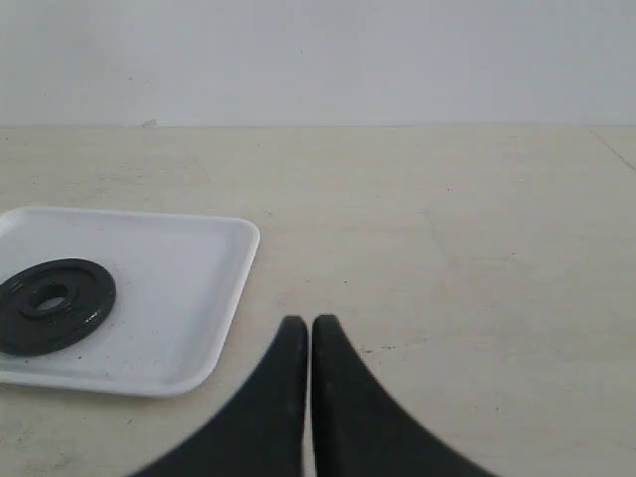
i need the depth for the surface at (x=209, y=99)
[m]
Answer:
0.652 m
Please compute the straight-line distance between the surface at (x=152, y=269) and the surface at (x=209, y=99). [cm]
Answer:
30.9 cm
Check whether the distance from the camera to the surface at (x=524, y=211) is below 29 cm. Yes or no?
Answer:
no
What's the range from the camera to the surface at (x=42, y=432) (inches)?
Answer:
11.6 in
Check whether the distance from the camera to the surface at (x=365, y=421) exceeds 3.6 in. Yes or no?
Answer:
no
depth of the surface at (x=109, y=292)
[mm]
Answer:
378 mm
